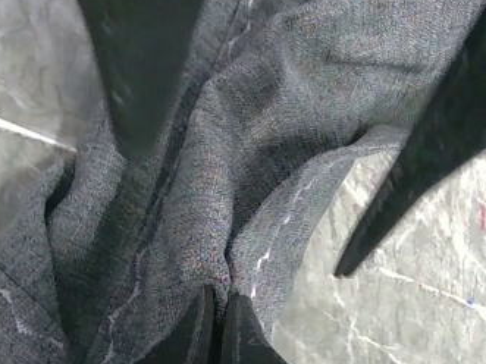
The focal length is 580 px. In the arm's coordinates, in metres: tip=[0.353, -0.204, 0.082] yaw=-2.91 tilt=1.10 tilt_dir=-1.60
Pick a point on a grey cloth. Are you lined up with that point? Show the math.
Grey cloth: pixel (331, 28)
Where the gripper would land if lowered vertically: (146, 315)
Gap right in the image ≈ 0.060 m
Gap up in the image ≈ 0.113 m
Image right, in the arm's axes = (cos(yaw), sin(yaw)) = (cos(-2.91), sin(-2.91)) = (-0.973, -0.230)
Image up, in the arm's axes = (-sin(yaw), cos(yaw)) = (0.230, -0.973)
Move = gap right × image right + gap up × image up = 0.060 × (-0.973, -0.230) + 0.113 × (0.230, -0.973) = (-0.032, -0.124) m
Goal = tip + move = (0.353, -0.204) + (-0.032, -0.124) = (0.321, -0.328) m
Length of the move = √((-0.032)² + (-0.124)²) = 0.128 m
Lined up (within 0.02 m)? 0.128 ≥ 0.02, so no
